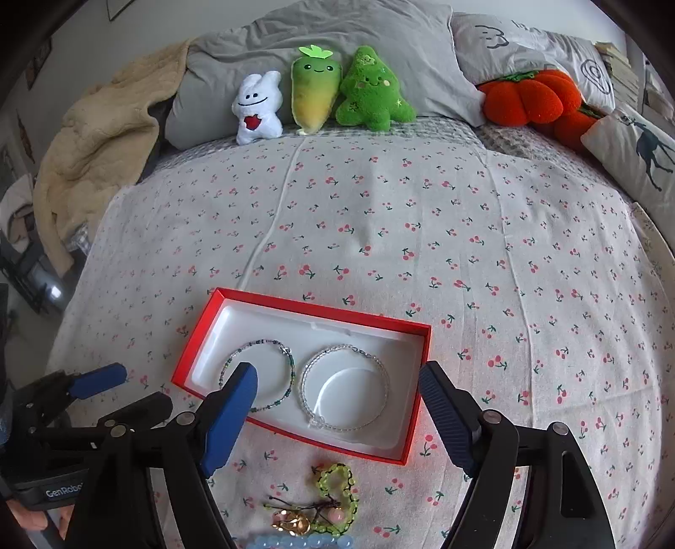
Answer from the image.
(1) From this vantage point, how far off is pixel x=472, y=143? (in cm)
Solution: The depth is 40.1 cm.
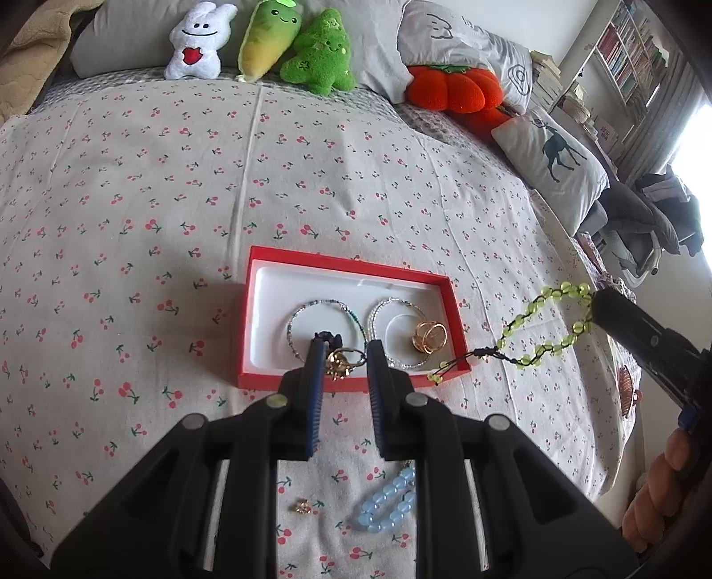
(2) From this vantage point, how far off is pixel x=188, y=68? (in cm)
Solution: The depth is 32.6 cm.
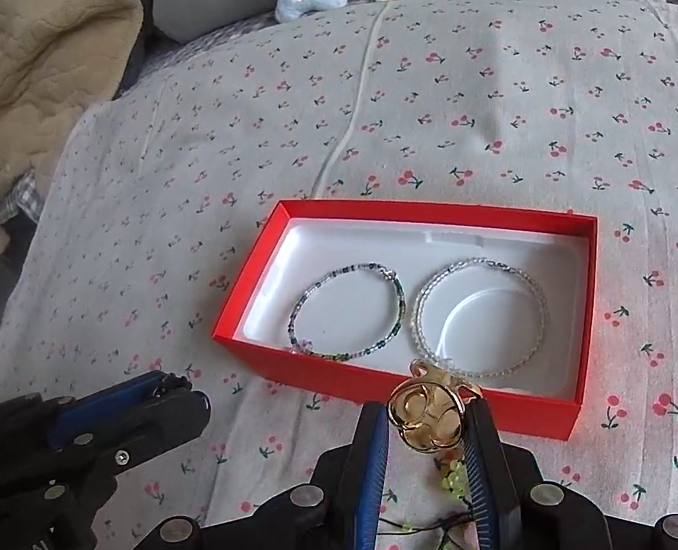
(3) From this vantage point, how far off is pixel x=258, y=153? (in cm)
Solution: The depth is 39.1 cm.
